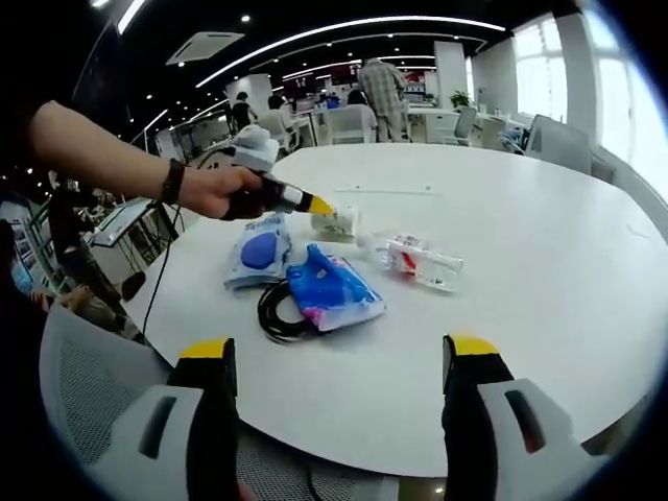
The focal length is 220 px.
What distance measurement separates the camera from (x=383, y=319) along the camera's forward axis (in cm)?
26.8

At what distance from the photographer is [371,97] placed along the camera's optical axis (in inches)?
82.88

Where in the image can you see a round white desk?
[543,271]

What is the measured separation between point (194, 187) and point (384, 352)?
31.7cm

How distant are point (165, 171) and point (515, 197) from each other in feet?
2.473

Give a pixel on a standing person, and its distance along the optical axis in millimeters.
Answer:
[382, 92], 1998 millimeters

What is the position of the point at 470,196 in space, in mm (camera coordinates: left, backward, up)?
(-337, -482, 127)

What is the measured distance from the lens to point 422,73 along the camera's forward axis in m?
4.258

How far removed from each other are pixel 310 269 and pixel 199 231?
0.456 meters

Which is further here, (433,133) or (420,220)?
(433,133)

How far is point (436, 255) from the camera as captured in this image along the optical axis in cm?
28.4

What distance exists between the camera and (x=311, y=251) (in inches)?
12.56

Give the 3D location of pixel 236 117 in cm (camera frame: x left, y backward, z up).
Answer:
(161.0, -282.4, 205.9)

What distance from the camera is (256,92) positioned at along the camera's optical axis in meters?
4.624

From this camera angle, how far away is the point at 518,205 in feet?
1.391

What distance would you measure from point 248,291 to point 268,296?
2.12 inches

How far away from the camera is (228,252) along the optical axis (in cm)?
44.9

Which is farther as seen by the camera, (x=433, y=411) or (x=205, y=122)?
(x=205, y=122)

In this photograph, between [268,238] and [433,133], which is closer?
[268,238]
